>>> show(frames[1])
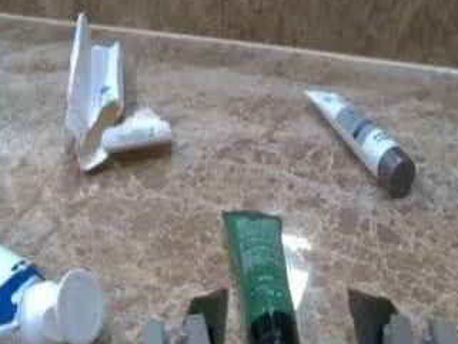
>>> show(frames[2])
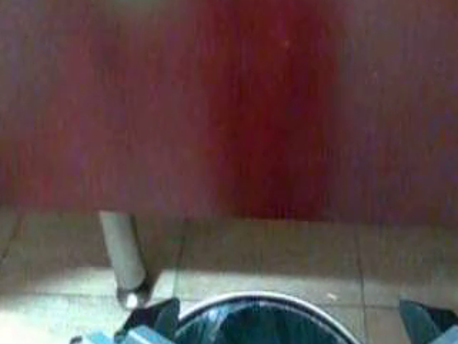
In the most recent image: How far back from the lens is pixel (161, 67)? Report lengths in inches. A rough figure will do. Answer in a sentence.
Its depth is about 18 inches.
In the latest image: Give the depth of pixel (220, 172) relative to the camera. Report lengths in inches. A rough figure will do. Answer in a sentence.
The camera is 21 inches from pixel (220, 172).
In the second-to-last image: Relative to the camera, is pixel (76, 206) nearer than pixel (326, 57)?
Yes
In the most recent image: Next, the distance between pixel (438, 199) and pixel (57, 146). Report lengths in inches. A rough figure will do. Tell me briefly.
About 17 inches apart.
